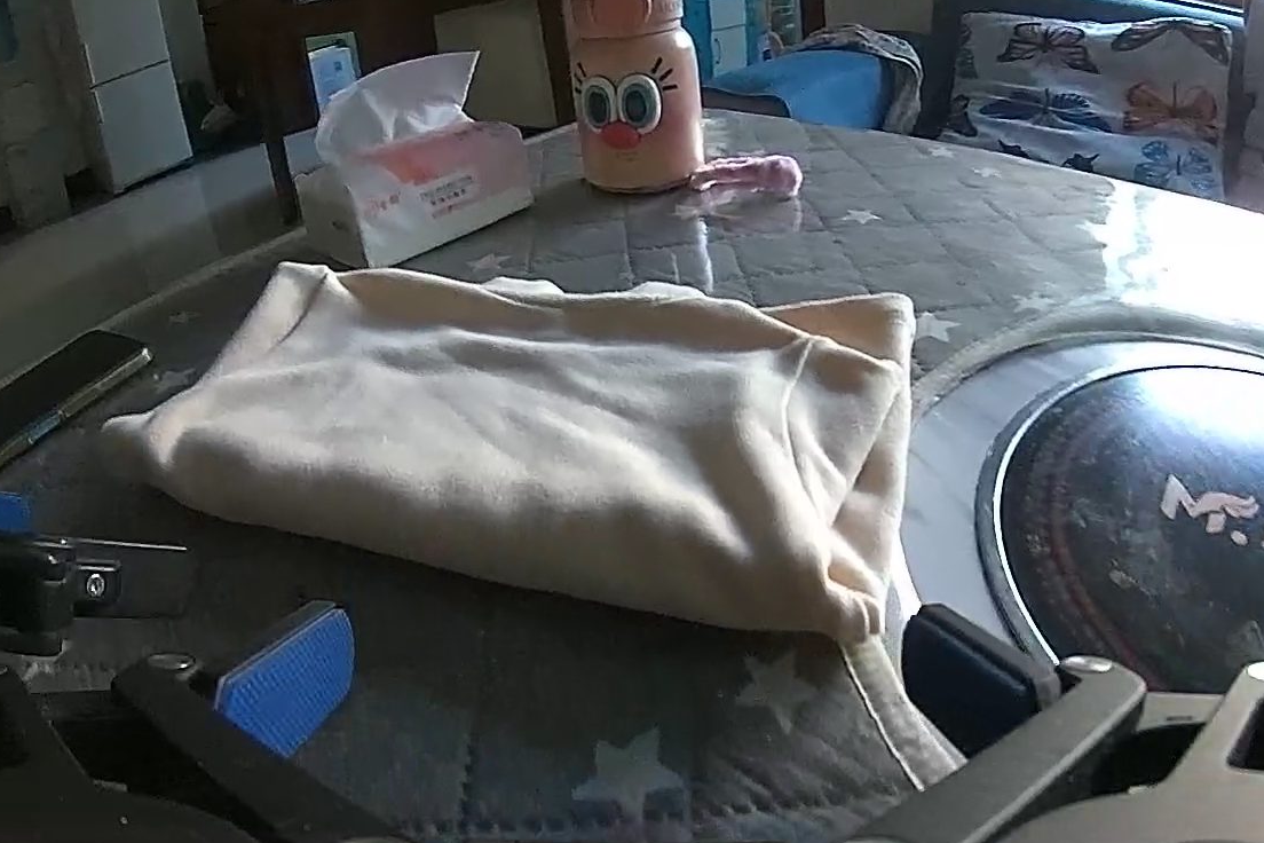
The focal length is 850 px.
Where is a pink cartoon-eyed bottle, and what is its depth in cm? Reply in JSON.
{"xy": [636, 58], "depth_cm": 48.9}
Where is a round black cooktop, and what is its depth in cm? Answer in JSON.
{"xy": [1189, 524], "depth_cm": 23.4}
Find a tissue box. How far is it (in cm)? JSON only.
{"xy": [400, 198], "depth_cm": 46.0}
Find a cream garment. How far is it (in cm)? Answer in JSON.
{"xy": [655, 446], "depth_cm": 26.0}
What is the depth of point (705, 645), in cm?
21.8
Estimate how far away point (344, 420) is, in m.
0.284
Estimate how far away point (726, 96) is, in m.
1.444
